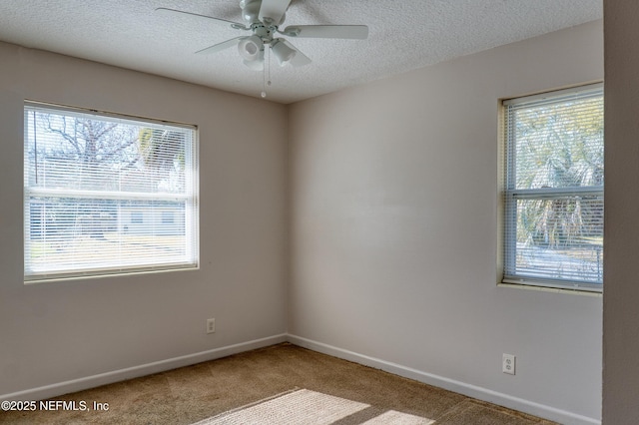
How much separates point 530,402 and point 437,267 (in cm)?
106

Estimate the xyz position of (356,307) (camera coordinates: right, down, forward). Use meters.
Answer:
(0.34, 0.87, 3.89)

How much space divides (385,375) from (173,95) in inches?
118

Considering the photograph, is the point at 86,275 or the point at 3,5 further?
the point at 86,275

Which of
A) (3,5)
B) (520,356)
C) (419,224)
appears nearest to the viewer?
(3,5)

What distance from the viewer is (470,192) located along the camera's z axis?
311 cm

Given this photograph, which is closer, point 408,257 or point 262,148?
point 408,257

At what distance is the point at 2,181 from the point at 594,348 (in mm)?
3936

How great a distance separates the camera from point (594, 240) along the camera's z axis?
8.60 ft

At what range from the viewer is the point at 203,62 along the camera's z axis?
3293 millimetres

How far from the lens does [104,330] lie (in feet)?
10.9

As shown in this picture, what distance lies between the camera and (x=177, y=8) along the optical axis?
2.43 metres

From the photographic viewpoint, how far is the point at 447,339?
3.23 metres

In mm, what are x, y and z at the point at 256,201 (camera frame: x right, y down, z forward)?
(-637, -115, 4293)

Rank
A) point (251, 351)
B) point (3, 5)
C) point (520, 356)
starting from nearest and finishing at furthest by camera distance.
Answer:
point (3, 5) < point (520, 356) < point (251, 351)

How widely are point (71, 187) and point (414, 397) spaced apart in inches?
117

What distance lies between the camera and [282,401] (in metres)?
3.03

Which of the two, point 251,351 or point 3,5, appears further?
point 251,351

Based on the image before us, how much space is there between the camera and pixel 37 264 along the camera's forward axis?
3.08 meters

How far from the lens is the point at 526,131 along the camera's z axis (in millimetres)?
2912

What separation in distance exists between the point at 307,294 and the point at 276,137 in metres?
1.67

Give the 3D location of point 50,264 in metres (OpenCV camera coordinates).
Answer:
(-1.97, 0.38, 3.13)

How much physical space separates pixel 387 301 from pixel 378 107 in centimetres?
168
